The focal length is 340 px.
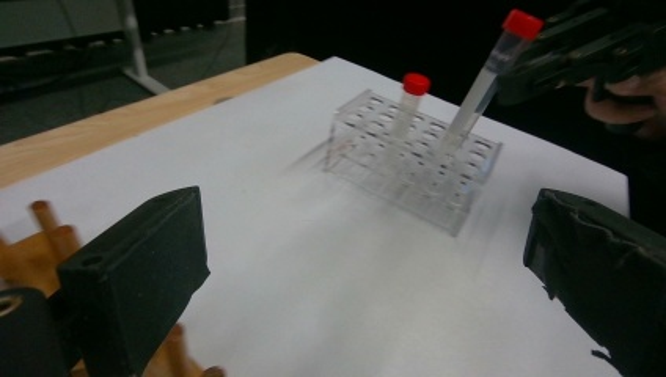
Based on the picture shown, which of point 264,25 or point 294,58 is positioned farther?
point 264,25

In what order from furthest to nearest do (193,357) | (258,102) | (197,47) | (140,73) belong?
(197,47) → (140,73) → (258,102) → (193,357)

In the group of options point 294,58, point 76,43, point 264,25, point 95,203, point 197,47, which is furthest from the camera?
point 197,47

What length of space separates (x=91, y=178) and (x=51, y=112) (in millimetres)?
1450

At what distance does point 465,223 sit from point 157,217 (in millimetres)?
329

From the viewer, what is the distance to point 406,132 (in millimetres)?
314

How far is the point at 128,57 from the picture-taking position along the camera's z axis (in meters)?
1.853

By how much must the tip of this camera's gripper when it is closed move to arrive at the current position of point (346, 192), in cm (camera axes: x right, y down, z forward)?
(0.4, -0.4, 24.6)

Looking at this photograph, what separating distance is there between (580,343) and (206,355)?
0.277 meters

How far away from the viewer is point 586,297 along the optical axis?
0.236 ft

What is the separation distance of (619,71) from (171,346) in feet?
0.969

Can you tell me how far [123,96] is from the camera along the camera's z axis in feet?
5.071

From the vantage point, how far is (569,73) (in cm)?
21.9

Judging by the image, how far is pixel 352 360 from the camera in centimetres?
22.9

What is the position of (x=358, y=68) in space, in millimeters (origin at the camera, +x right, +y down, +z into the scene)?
(47, -220, 622)

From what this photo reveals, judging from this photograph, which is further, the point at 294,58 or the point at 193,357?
the point at 294,58

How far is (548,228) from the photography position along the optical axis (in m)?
0.082

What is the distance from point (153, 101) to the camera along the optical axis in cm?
46.9

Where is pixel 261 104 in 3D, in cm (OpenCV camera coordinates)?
(-9.8, -11.6, 46.8)

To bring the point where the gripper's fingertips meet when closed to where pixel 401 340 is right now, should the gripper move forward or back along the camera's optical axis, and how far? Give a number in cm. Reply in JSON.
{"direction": "forward", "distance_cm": 13.2}

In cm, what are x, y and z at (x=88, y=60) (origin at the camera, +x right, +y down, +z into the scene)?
(-127.2, -67.0, 176.1)

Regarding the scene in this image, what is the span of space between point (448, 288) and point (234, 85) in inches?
17.11

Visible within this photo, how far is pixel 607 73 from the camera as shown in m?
0.212

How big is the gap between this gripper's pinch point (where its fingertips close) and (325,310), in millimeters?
164

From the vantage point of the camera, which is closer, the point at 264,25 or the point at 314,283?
the point at 314,283

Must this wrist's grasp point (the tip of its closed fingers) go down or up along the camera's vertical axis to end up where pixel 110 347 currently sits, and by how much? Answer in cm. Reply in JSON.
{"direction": "down", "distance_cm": 2.1}

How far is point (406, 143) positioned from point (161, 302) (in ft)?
0.907
